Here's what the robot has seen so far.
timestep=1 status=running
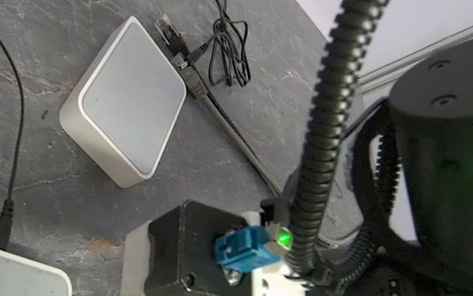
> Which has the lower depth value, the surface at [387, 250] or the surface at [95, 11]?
the surface at [387, 250]
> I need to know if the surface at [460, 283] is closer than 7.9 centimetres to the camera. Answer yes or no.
no
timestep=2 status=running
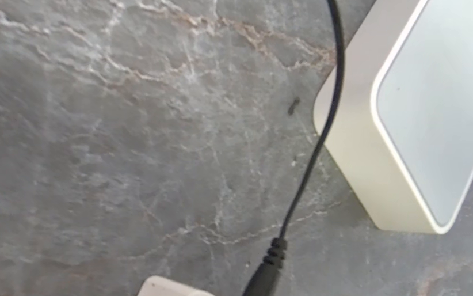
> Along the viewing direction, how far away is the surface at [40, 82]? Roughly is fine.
9 centimetres
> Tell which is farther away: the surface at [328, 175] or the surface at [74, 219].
the surface at [328, 175]
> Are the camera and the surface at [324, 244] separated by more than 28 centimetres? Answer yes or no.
no
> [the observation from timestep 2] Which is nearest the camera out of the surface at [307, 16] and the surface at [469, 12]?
the surface at [307, 16]
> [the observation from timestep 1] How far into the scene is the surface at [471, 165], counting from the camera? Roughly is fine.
14 centimetres
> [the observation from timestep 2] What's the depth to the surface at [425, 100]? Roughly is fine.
17 centimetres
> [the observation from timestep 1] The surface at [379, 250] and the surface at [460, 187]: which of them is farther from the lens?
the surface at [379, 250]
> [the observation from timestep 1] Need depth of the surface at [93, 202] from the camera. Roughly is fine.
24 centimetres
